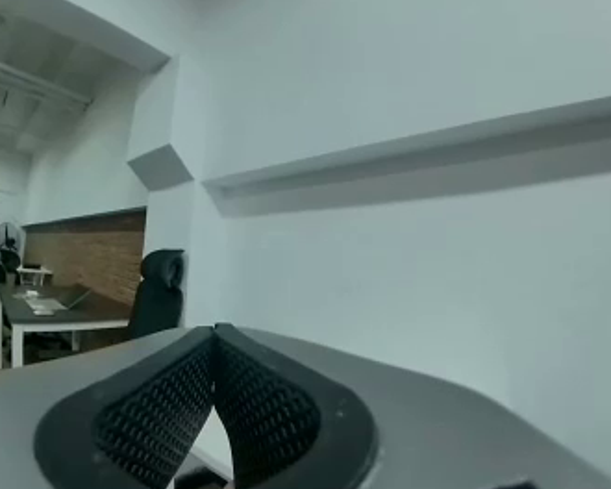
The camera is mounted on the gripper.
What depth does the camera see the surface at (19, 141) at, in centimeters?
302.1 cm or so.
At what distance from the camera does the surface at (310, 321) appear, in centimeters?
It's roughly 106.3 cm from the lens.
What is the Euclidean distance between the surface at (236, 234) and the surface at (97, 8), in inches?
Roughly 48.6 in.
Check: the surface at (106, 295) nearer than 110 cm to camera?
No
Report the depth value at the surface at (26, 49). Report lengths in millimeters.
The camera is 1438 mm from the surface at (26, 49).
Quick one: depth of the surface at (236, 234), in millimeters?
I'd say 1244 mm.
